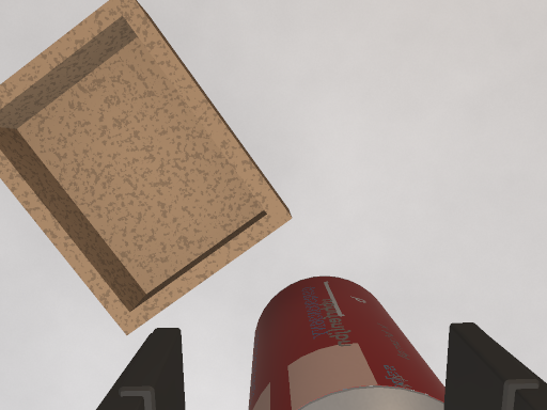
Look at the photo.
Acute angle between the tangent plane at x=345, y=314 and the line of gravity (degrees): 0
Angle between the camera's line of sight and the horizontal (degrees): 83
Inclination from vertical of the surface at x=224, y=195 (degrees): 90
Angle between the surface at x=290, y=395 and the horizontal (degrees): 90
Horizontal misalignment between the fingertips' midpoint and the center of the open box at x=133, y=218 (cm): 8.6
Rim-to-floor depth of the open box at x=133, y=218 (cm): 2.4
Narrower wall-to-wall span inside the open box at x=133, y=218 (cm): 7.7
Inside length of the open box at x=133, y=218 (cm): 10.3
